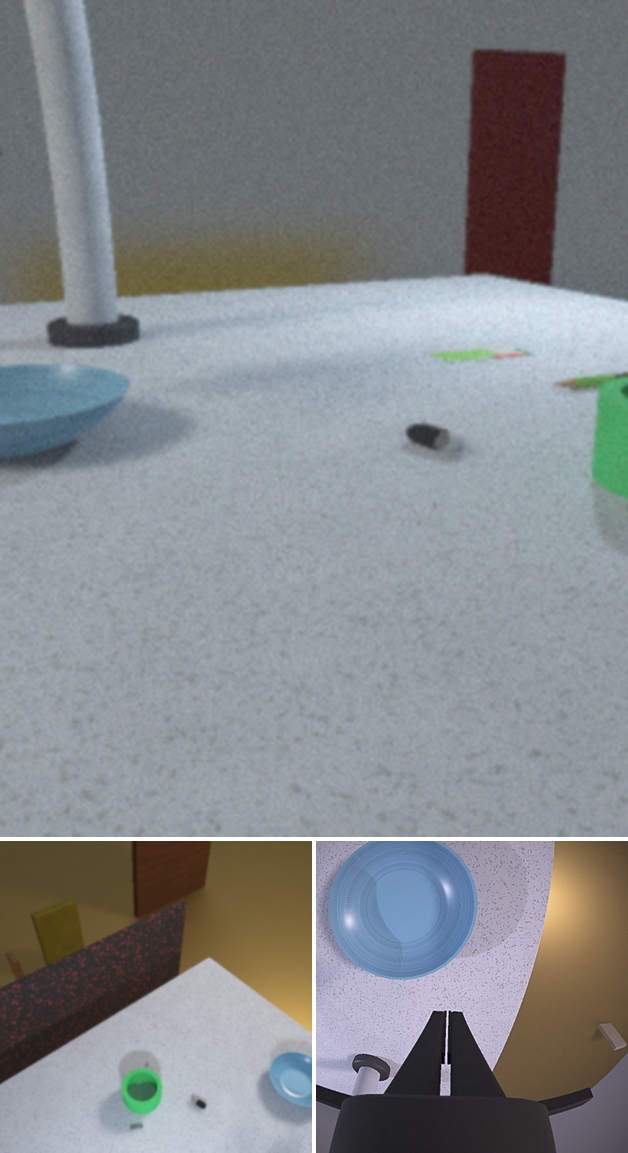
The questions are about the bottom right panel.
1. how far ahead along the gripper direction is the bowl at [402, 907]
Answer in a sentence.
The along-axis distance from the fingertips to the bowl at [402, 907] works out to 119 millimeters.
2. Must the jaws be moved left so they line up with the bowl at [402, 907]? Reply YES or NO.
YES
